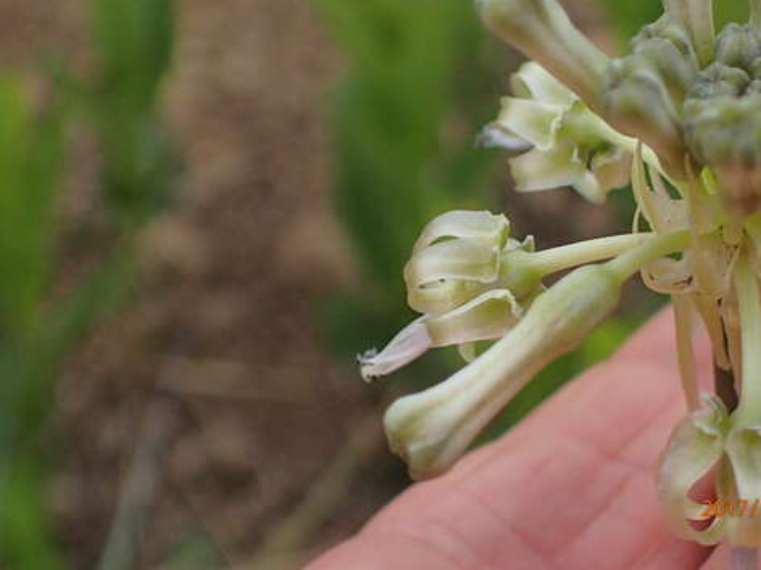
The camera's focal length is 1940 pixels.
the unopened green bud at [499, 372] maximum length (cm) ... 1.9
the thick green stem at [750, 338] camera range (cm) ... 13.3
